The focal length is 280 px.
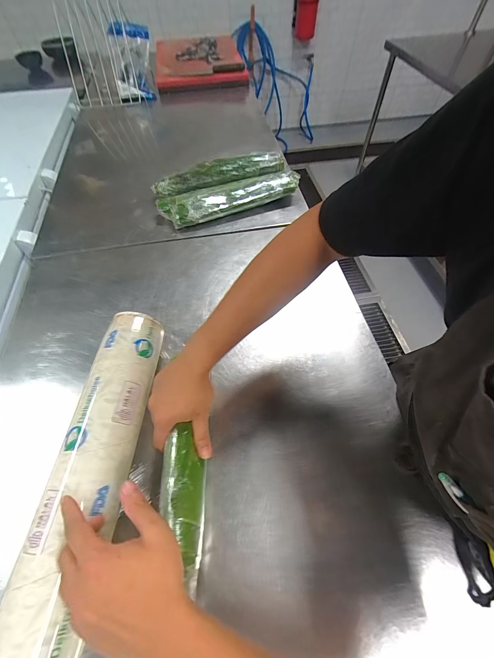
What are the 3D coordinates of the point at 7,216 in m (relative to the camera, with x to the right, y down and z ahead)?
(-0.728, -0.340, 0.842)

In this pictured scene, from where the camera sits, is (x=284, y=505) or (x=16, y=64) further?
(x=16, y=64)

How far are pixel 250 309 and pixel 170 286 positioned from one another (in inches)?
11.47

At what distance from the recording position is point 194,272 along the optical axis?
63.2cm

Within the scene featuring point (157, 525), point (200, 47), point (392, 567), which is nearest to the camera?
point (157, 525)

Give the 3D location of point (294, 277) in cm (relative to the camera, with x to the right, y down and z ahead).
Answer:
(6.5, -7.0, 38.0)

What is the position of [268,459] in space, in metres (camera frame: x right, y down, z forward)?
(0.033, 0.200, 0.426)

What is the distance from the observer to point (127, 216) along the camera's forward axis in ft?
2.50

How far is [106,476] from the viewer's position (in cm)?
34.5

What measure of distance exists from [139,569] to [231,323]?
26.4 centimetres

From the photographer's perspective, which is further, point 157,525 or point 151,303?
point 151,303

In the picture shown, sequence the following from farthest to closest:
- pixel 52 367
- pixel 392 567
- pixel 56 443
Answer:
pixel 52 367, pixel 56 443, pixel 392 567

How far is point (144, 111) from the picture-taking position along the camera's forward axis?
4.129ft

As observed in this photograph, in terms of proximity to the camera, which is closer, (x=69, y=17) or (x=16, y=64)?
(x=69, y=17)

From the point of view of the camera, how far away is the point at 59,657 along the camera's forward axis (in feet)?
0.88

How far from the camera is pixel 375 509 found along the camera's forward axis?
1.255ft

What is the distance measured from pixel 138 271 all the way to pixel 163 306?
12.8 centimetres

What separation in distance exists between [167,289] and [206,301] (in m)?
0.09

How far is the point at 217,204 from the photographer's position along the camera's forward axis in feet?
2.29

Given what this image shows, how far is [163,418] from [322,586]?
28.7 cm

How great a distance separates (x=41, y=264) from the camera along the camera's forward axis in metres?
0.65

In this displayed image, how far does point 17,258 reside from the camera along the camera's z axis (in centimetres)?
72.9

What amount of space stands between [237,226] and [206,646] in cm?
72.5
